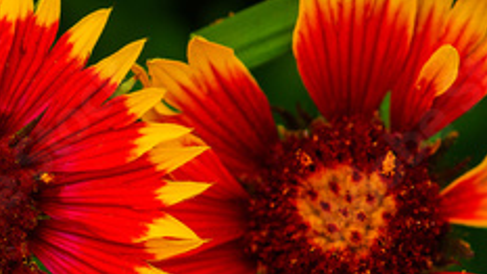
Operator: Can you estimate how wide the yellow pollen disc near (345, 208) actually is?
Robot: roughly 0.011 m
